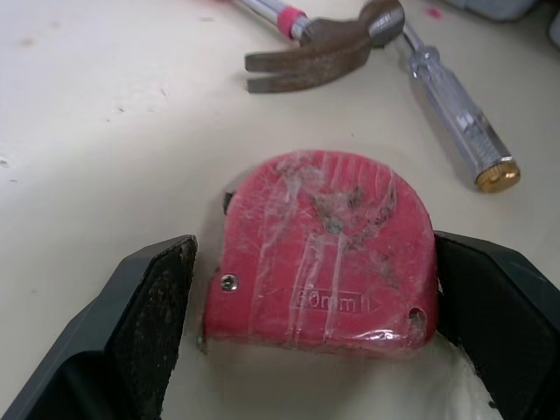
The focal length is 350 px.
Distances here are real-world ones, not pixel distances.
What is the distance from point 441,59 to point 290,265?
13.0 centimetres

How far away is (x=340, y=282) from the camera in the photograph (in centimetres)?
8.2

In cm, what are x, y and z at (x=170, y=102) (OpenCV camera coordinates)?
(-4.5, -4.3, 14.0)

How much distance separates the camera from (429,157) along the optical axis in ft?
0.418

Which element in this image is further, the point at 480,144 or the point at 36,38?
the point at 36,38

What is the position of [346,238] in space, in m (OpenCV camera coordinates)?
(0.017, 0.008, 0.088)

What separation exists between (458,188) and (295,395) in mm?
87

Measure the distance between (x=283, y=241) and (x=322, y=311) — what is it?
20mm

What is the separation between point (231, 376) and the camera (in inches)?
3.50

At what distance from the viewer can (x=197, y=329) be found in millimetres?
95

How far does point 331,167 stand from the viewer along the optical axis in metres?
0.099

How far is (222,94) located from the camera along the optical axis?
142 mm

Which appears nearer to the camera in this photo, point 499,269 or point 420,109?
point 499,269

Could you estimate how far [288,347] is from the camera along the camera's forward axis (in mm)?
80

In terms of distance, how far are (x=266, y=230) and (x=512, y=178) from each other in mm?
84

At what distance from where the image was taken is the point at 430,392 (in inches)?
3.51

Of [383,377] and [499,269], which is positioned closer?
[499,269]

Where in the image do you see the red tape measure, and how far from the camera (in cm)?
[324,253], 8.5 cm
